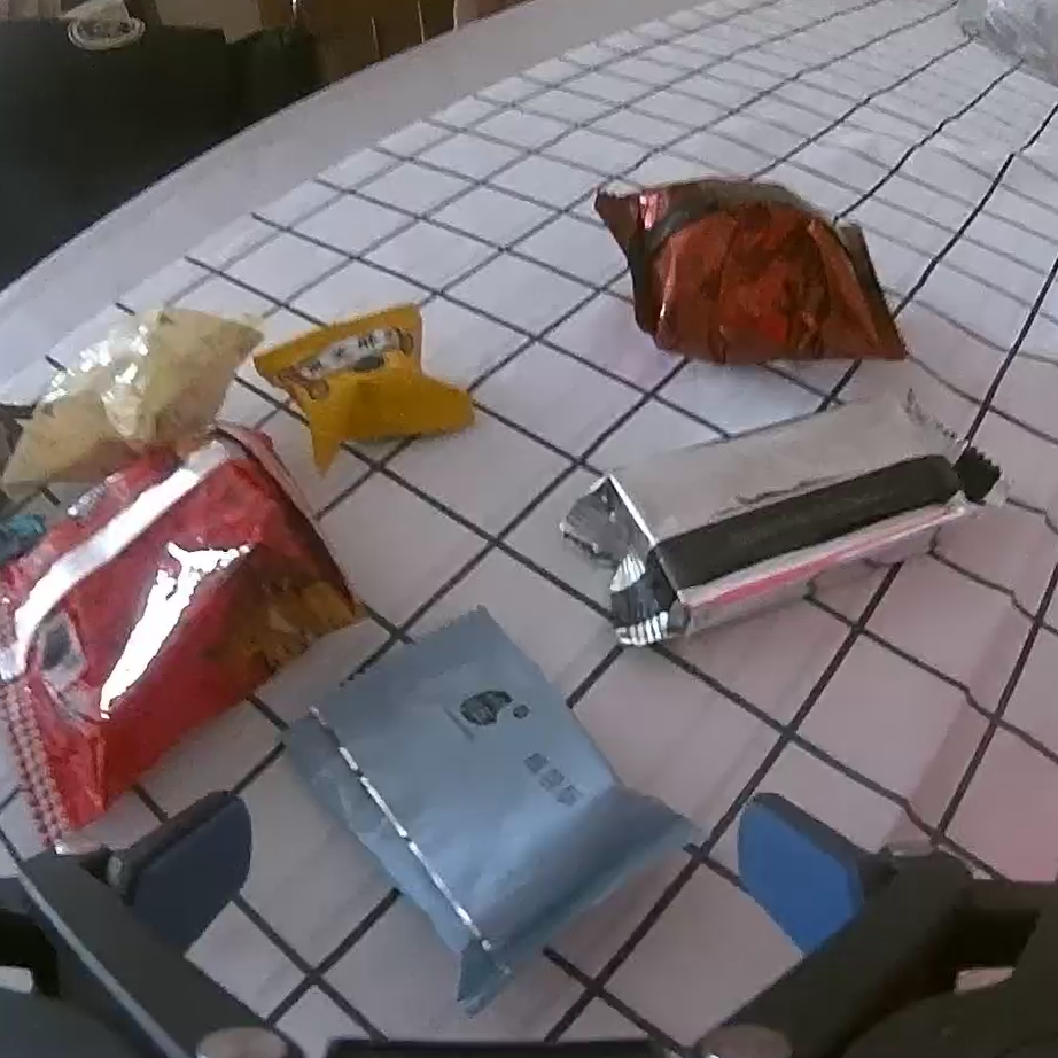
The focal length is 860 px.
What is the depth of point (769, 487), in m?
0.214
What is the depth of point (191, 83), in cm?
62.0
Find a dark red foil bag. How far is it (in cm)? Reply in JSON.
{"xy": [747, 284], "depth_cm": 24.2}
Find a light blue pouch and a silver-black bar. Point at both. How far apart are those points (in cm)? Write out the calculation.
Light blue pouch: pixel (483, 800), depth: about 17.3 cm
Silver-black bar: pixel (782, 536), depth: about 20.6 cm
Gap in the image plane: about 9.4 cm
Depth gap = 20.6 - 17.3 = 3.3 cm
Straight-line distance = sqrt(gap in the image plane^2 + depth gap^2) = sqrt(9.4^2 + 3.3^2) = 10.0 cm
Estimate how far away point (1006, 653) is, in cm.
20.5
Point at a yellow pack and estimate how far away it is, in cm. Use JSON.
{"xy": [368, 387], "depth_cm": 24.5}
